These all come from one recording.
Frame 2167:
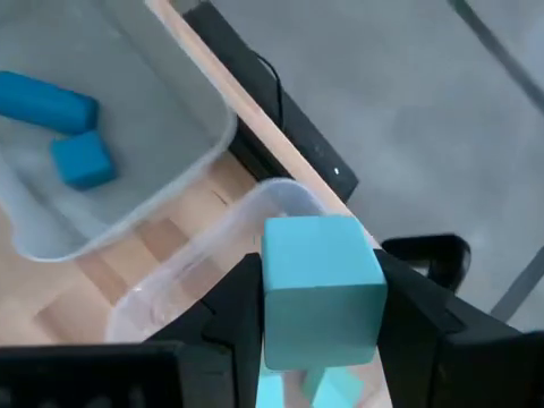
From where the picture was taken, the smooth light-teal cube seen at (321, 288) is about 8.3 centimetres away.
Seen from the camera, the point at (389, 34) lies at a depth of 135.3 centimetres.
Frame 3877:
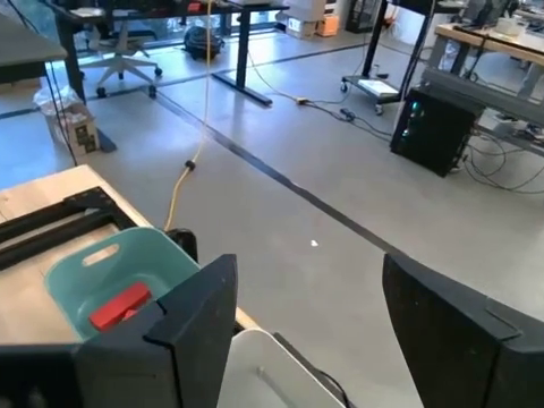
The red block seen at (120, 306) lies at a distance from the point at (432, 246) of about 184.9 centimetres.
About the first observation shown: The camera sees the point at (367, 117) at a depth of 127.4 centimetres.
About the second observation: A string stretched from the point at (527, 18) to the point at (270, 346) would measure 352.7 centimetres.
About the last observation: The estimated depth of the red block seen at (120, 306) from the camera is 47.3 centimetres.
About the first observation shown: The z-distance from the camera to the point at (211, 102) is 23.8 centimetres.
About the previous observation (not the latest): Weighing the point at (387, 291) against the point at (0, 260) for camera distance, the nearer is the point at (387, 291).
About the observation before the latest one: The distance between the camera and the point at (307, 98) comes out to 124.2 centimetres.
